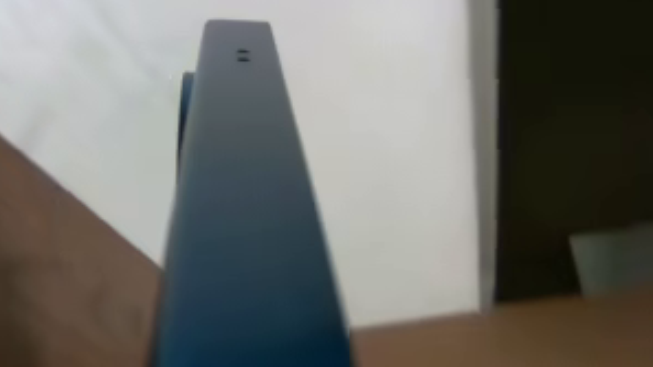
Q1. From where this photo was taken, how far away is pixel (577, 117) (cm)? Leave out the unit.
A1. 85.6

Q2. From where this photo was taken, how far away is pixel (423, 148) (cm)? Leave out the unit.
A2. 63.6

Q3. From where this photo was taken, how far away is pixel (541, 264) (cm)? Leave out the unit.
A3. 110.1

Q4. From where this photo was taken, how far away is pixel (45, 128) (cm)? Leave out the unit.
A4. 53.3

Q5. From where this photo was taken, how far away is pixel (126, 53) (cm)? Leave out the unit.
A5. 46.5

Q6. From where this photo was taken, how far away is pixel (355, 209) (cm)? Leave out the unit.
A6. 73.6

